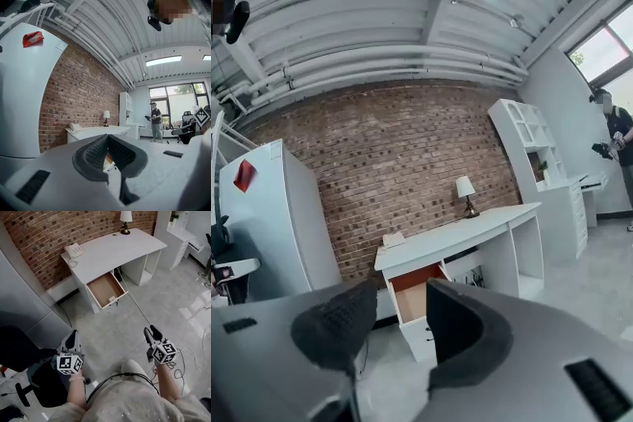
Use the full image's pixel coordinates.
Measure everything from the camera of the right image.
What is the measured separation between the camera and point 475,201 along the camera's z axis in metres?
1.499

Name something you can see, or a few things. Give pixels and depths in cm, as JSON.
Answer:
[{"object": "open drawer", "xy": [417, 292], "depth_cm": 74.7}]

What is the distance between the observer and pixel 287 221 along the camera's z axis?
0.504m

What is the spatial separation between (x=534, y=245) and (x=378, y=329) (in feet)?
5.059

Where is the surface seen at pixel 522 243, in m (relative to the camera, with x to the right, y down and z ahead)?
(0.881, 0.280, 1.147)

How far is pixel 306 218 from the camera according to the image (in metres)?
0.696

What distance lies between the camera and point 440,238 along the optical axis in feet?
3.008

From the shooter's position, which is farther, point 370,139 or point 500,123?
point 500,123

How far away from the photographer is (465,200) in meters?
1.461

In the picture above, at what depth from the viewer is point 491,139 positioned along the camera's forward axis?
1.652 metres

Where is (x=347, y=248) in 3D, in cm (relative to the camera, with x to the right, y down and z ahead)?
(-62.1, 32.3, 111.3)

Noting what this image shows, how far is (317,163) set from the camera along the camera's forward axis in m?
1.076

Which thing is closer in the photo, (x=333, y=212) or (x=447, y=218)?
(x=333, y=212)

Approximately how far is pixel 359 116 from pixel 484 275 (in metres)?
1.986

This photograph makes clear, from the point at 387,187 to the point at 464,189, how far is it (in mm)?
687

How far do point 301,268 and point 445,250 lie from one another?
0.727 m

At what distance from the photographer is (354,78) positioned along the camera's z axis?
3.614 feet

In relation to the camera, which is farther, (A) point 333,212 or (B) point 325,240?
(A) point 333,212
